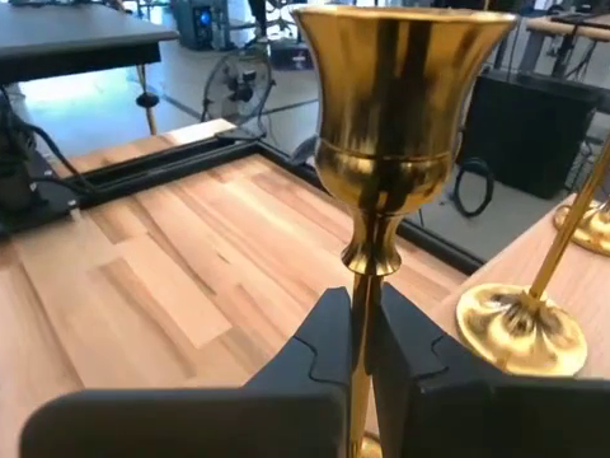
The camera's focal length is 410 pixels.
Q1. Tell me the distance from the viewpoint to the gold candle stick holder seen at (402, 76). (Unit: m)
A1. about 0.07 meters

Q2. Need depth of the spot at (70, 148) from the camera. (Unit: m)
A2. about 2.62 meters

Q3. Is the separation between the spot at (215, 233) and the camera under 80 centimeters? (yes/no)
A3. yes

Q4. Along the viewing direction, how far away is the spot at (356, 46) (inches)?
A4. about 3 inches

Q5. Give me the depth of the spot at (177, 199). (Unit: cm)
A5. about 60 centimeters

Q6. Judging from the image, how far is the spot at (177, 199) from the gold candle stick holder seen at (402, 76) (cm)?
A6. about 57 centimeters

